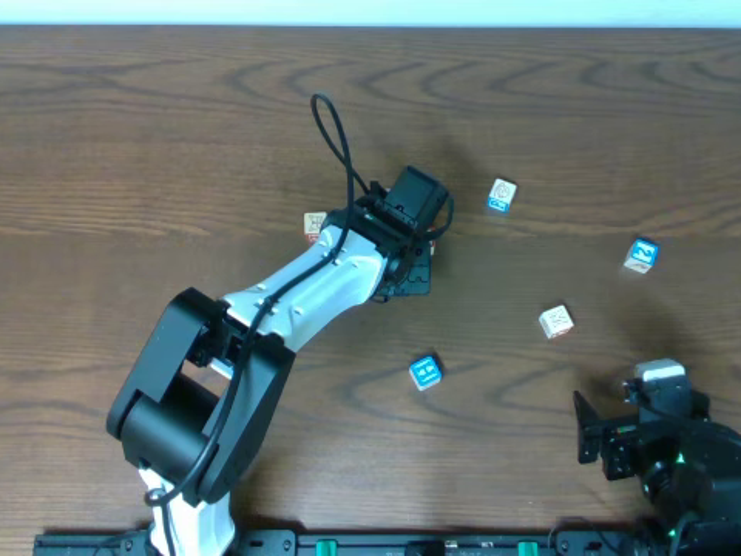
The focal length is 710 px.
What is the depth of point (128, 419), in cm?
48.6
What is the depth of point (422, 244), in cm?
83.2
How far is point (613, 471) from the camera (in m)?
0.74
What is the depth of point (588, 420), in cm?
73.3
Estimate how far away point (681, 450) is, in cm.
61.4
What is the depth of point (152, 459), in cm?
49.1
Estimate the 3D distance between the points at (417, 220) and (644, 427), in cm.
31.4
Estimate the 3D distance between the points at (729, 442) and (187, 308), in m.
0.47
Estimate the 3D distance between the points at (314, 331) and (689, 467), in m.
0.34
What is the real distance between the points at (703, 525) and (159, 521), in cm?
46.8
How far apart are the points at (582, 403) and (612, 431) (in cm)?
6.0
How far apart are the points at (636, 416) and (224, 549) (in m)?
0.43
